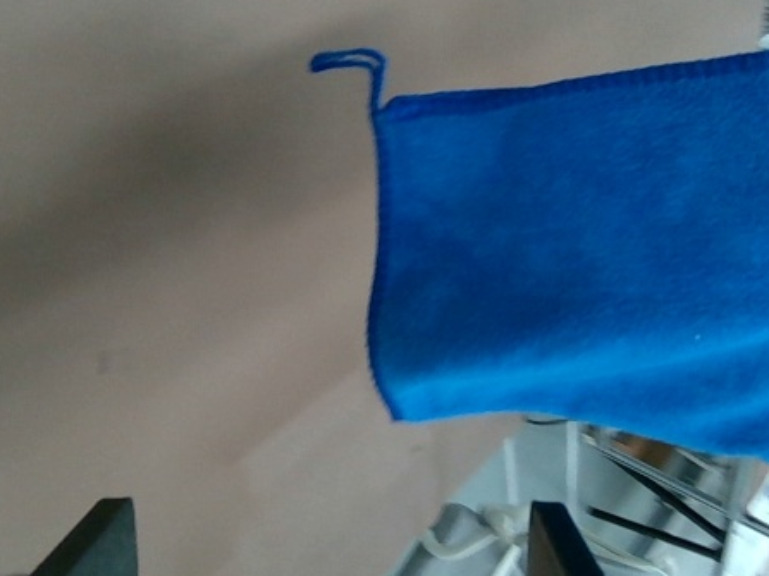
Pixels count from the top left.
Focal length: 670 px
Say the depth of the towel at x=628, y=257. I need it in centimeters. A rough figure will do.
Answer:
28
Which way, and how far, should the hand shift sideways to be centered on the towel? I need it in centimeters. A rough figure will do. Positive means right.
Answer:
12
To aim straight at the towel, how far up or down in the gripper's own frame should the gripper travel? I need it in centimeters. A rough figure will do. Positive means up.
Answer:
7
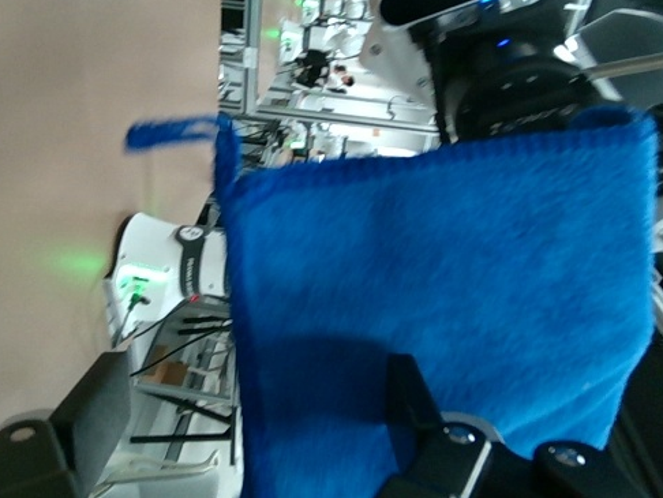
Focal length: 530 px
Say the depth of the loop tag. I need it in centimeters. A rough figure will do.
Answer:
15
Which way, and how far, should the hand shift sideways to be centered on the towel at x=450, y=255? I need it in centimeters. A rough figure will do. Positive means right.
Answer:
5
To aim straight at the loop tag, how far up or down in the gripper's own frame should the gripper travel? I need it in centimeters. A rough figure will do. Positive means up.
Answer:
8
